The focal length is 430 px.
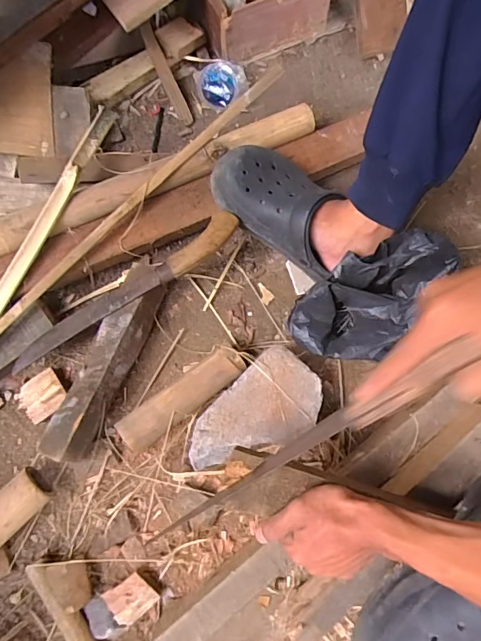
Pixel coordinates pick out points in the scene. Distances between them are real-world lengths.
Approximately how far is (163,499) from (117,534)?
0.070 m

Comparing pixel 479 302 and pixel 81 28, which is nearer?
pixel 479 302

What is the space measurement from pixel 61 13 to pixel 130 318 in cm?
43.5

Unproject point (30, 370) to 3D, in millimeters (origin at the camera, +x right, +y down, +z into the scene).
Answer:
(-297, 72, 612)

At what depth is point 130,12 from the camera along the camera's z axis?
0.649 metres

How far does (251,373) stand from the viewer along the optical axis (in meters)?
0.552

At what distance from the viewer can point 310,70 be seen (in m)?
0.776

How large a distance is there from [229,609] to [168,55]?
82.2 centimetres

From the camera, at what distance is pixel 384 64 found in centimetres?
78.0

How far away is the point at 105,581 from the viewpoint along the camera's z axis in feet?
1.835

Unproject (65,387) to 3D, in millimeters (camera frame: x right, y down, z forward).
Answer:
(-247, 94, 608)

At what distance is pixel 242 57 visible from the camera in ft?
2.438

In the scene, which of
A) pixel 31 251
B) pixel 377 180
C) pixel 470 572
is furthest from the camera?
pixel 31 251

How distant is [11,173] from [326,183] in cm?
51.0

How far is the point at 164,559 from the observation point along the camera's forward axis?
0.551m

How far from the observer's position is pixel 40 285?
1.874ft

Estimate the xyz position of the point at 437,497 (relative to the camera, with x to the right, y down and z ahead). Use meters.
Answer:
(0.232, 0.208, 0.509)

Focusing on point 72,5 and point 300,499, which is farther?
point 72,5

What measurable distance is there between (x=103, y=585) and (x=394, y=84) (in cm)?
69.2

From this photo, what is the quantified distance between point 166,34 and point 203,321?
0.493 m

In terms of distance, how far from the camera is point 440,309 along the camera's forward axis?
11.16 inches

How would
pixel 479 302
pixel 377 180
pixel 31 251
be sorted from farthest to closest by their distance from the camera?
pixel 31 251
pixel 377 180
pixel 479 302

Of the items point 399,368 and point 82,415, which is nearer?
point 399,368
